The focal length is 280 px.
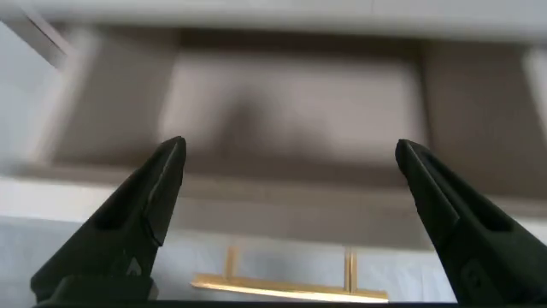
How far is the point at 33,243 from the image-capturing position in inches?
24.99
